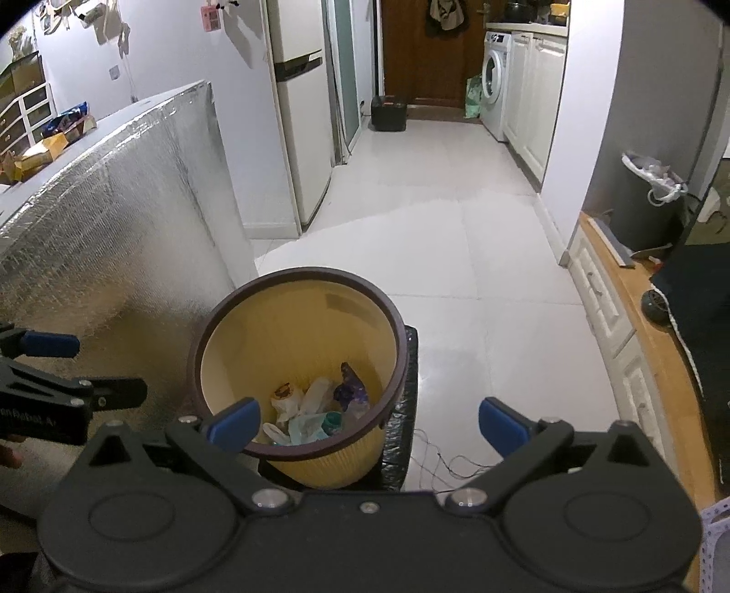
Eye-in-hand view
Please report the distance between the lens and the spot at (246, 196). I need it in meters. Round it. around 1.21 meters
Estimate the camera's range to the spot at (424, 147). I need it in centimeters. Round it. around 199 centimeters
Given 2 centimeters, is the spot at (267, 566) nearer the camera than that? no
